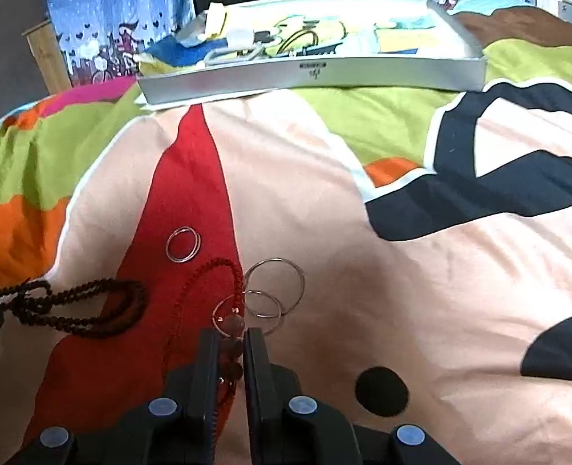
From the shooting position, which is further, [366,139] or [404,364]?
[366,139]

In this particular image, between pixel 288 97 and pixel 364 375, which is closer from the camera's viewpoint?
pixel 364 375

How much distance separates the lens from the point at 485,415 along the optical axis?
14.0 cm

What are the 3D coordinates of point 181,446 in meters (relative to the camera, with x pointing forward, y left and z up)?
(0.064, 0.021, -0.047)

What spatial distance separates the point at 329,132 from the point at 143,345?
0.712 ft

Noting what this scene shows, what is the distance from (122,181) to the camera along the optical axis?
300 millimetres

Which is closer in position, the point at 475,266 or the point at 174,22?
the point at 475,266

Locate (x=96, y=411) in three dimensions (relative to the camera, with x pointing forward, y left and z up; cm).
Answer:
(14.8, 9.7, -9.6)

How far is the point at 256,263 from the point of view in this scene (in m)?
0.25

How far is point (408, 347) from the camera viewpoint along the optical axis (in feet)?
0.62

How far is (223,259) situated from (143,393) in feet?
0.40

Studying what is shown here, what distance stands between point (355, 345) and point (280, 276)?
0.08 meters

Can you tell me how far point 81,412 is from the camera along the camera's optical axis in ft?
0.48

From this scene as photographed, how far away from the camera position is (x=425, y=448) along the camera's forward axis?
6.3 centimetres

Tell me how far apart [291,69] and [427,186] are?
158mm

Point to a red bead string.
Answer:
(201, 284)

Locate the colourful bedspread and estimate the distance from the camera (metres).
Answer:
[463,308], 0.209 metres

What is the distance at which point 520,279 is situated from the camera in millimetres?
196

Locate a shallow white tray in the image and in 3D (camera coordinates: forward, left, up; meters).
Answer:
(308, 71), at (0.293, -0.025, 0.144)

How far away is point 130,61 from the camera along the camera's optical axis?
108.1 cm
